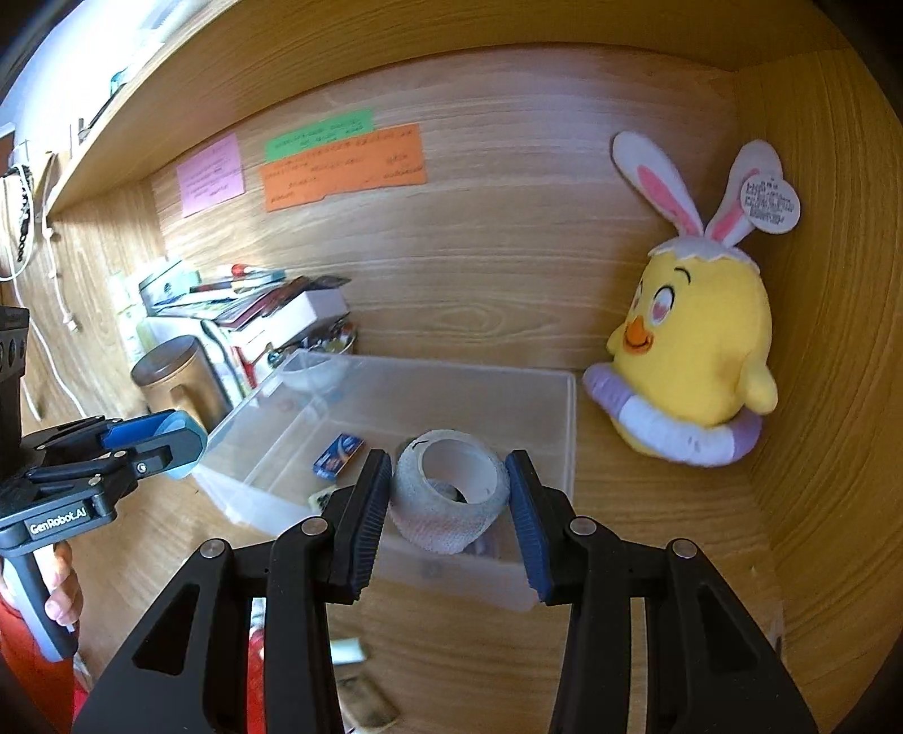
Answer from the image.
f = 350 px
Swiping on a touchscreen showing this image from the white gauze roll straight over to the yellow chick plush, would the swipe go right or left?
right
To slide the yellow chick plush toward the white gauze roll, which way do I push it, left or right, from the camera's view?
left
After rotating the image 180 degrees, would the yellow chick plush be shown lower than the white gauze roll?
yes
If two balls were rolled at equal speed straight from the camera, one to the white gauze roll and one to the yellow chick plush, which object would be hit first, the white gauze roll or the yellow chick plush?
the white gauze roll
